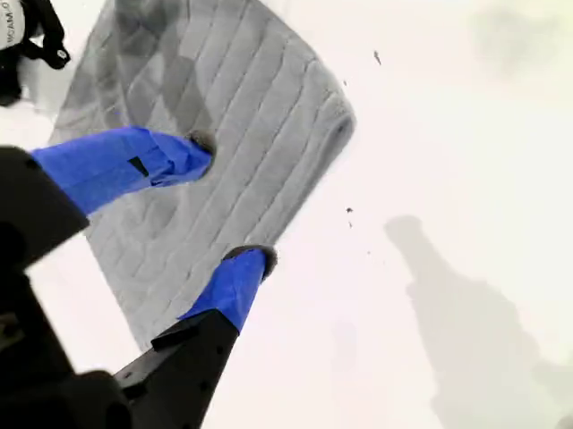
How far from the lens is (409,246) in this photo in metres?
0.217

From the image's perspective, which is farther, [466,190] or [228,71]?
[228,71]

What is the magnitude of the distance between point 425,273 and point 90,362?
1.180 ft

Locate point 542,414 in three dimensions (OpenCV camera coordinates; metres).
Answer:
(0.115, 0.091, 0.183)

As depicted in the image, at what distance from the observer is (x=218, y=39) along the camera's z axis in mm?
278

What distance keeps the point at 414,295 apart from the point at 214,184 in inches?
6.20

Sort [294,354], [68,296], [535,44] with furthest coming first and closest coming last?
[68,296], [294,354], [535,44]

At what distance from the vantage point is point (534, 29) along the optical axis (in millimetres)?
177

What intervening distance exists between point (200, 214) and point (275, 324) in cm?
10.0

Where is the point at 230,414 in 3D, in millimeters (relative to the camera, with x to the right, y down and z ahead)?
(-43, 146, 297)

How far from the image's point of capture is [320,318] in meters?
0.251

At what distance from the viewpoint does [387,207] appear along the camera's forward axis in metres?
0.222

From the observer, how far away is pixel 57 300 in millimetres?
449

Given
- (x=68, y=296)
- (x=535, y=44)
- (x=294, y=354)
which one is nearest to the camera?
(x=535, y=44)

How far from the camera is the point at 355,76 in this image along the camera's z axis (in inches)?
8.95

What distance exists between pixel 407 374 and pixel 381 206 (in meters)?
0.093

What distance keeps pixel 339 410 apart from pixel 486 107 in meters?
0.188

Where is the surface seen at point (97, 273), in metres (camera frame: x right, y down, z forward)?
(-0.189, 0.058, 0.398)

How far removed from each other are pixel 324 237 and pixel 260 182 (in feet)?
0.194

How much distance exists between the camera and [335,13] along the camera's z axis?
0.233 meters

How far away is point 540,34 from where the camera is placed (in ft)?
0.577

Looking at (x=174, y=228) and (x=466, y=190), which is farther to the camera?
(x=174, y=228)
